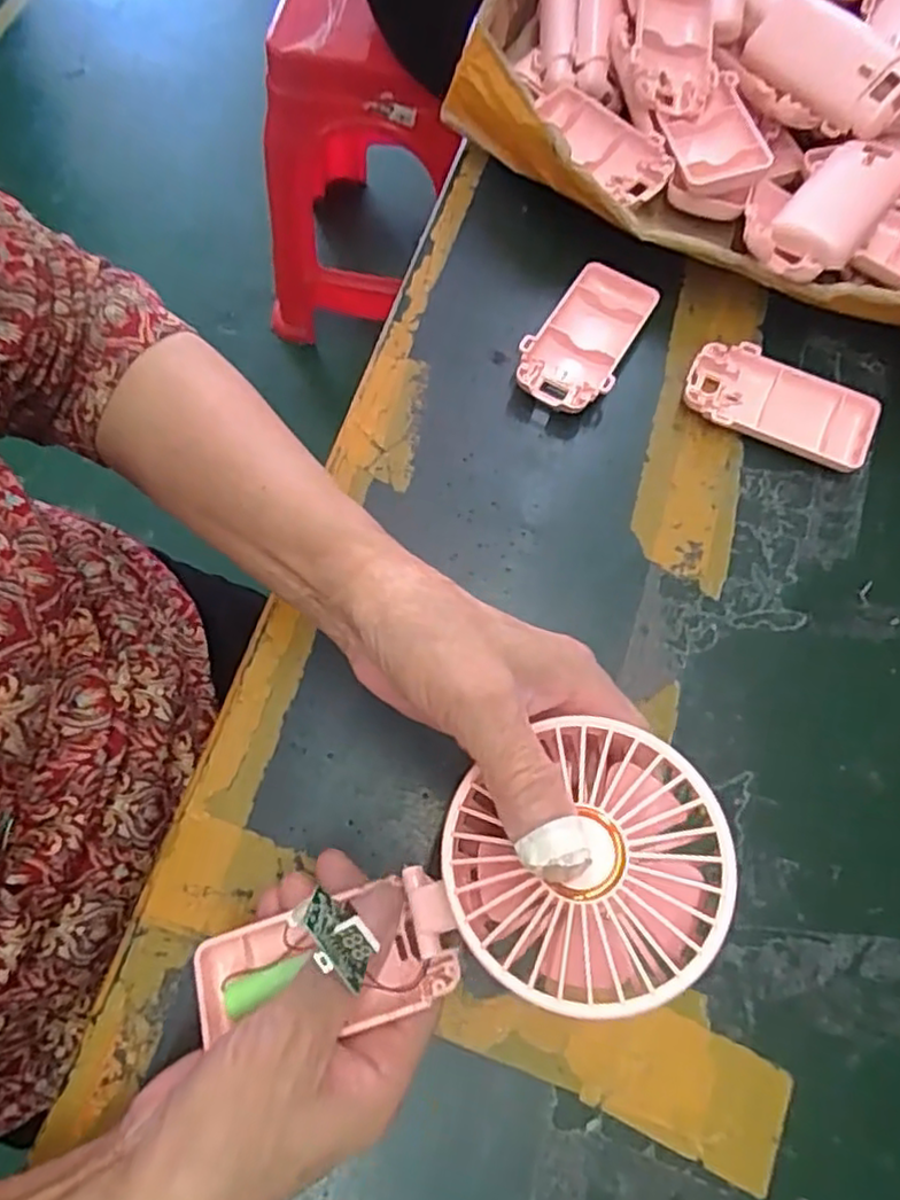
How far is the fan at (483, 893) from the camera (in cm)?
25.3
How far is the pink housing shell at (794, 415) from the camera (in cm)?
39.1
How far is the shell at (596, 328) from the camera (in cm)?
40.8
